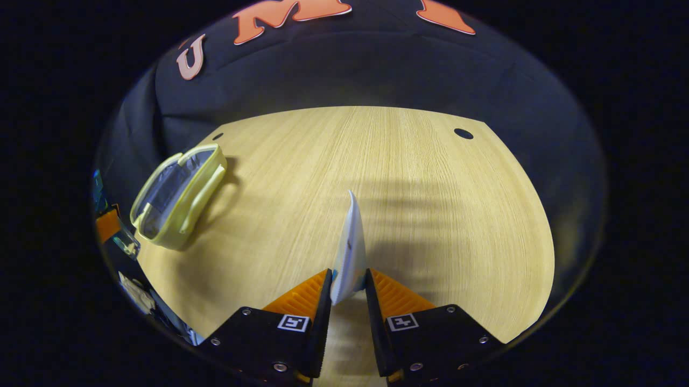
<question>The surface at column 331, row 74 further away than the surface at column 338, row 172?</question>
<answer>Yes.</answer>
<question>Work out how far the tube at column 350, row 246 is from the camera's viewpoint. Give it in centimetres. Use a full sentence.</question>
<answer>Relative to the camera, the tube at column 350, row 246 sits at a depth of 11.6 cm.</answer>
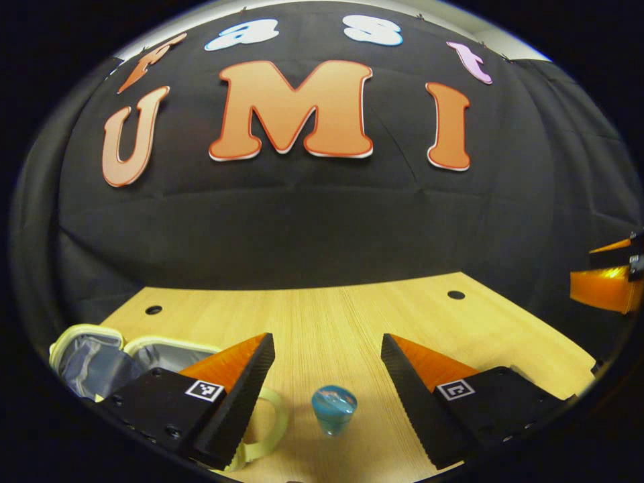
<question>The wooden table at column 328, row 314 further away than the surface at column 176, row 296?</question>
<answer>No.</answer>
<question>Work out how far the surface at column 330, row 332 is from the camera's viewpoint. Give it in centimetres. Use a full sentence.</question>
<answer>Relative to the camera, the surface at column 330, row 332 sits at a depth of 37.7 cm.</answer>
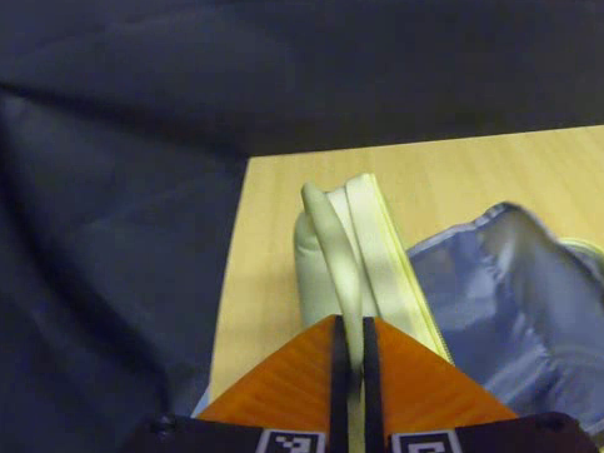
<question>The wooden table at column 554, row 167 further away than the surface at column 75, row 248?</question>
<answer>No.</answer>
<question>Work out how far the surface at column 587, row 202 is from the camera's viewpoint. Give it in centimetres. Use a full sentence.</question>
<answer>Relative to the camera, the surface at column 587, row 202 sits at a depth of 47.2 cm.</answer>
